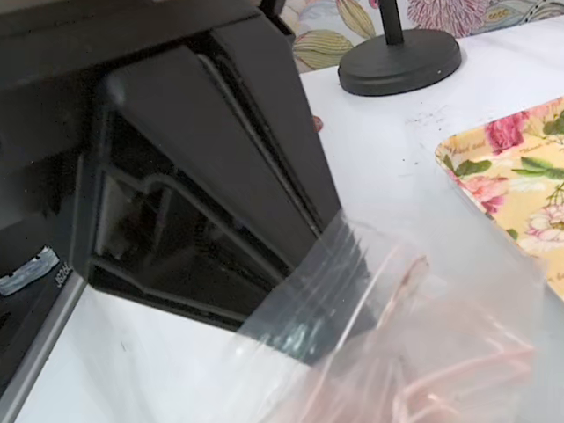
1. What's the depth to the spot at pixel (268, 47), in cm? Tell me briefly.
Relative to the camera, the spot at pixel (268, 47) sits at a depth of 14.7 centimetres.
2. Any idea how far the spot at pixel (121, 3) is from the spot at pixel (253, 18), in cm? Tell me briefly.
Straight-line distance, the spot at pixel (121, 3) to the spot at pixel (253, 18): 2.8 centimetres.
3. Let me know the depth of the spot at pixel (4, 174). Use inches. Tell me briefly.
The camera is separated from the spot at pixel (4, 174) by 5.0 inches.
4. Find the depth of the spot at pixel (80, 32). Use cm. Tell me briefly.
The z-distance from the camera to the spot at pixel (80, 32) is 13.0 centimetres.
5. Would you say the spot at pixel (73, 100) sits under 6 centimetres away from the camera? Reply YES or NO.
NO
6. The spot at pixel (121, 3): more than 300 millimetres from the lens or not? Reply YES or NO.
NO
